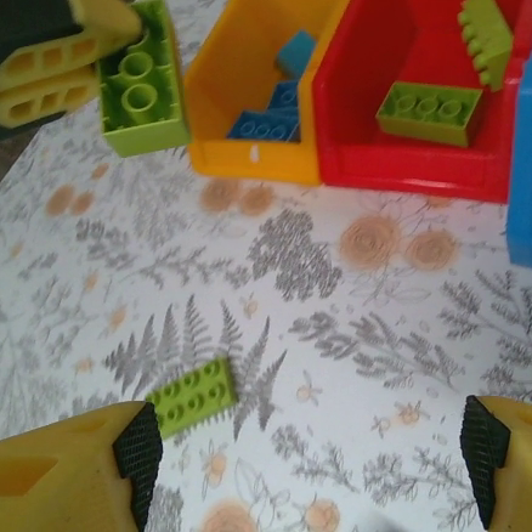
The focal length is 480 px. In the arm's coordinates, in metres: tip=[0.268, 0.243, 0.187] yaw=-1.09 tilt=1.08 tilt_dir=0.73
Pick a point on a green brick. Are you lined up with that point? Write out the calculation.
Green brick: pixel (202, 392)
Spot straight below the gripper: (464, 495)
Error right in the picture ≈ -0.148 m
Error up in the picture ≈ 0.066 m
Picture right, in the arm's axes = (cos(yaw), sin(yaw)) = (cos(-1.09), sin(-1.09)) = (0.462, -0.887)
Picture up, in the arm's axes = (-sin(yaw), cos(yaw)) = (0.887, 0.462)
Move = error right · picture right + error up · picture up = -0.148 · (0.462, -0.887) + 0.066 · (0.887, 0.462) = (-0.010, 0.162) m
Target = tip + move = (0.268, 0.243) + (-0.010, 0.162) = (0.258, 0.405) m
Length of the move = √((-0.010)² + 0.162²) = 0.162 m
Lined up (within 0.02 m)? 0.162 ≥ 0.02, so no
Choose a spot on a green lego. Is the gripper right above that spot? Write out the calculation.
Green lego: pixel (437, 113)
Spot straight below the gripper: (464, 495)
Error right in the picture ≈ 0.031 m (measured in the arm's xy plane; from this camera angle, the point appears left of the landing spot)
Error up in the picture ≈ 0.221 m
Picture right, in the arm's axes = (cos(yaw), sin(yaw)) = (cos(-1.09), sin(-1.09)) = (0.462, -0.887)
Picture up, in the arm's axes = (-sin(yaw), cos(yaw)) = (0.887, 0.462)
Move = error right · picture right + error up · picture up = 0.031 · (0.462, -0.887) + 0.221 · (0.887, 0.462) = (0.210, 0.075) m
Target = tip + move = (0.268, 0.243) + (0.210, 0.075) = (0.478, 0.318) m
Length of the move = √(0.210² + 0.075²) = 0.223 m
Lined up (within 0.02 m)? 0.223 ≥ 0.02, so no
